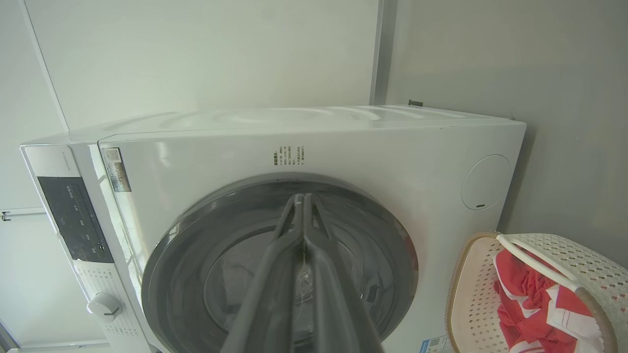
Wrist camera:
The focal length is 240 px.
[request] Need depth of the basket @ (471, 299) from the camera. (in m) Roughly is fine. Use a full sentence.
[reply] By my estimate, the basket @ (471, 299) is 0.47 metres from the camera.
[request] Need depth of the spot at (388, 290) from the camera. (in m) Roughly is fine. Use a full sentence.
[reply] By my estimate, the spot at (388, 290) is 0.47 metres from the camera.
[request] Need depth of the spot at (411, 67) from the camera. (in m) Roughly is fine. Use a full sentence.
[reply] By my estimate, the spot at (411, 67) is 0.82 metres from the camera.
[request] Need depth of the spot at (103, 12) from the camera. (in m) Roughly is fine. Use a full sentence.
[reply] By my estimate, the spot at (103, 12) is 0.71 metres from the camera.
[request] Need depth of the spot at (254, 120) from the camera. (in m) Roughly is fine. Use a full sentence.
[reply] By my estimate, the spot at (254, 120) is 0.45 metres from the camera.
